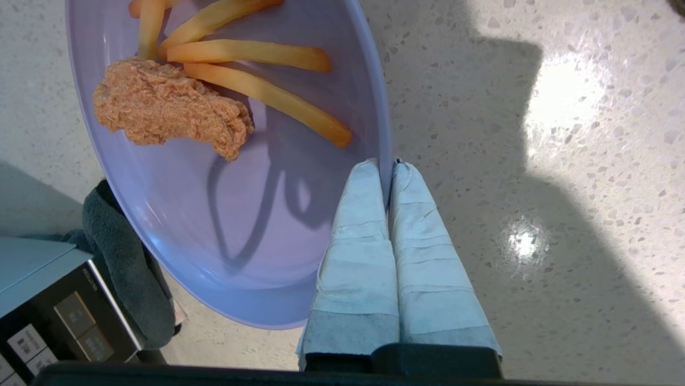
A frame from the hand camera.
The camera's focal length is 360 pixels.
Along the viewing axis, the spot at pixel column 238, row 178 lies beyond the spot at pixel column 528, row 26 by 60 millimetres.
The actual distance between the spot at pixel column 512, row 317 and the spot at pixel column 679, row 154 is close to 118 millimetres.
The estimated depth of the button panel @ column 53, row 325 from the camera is 251 millimetres.
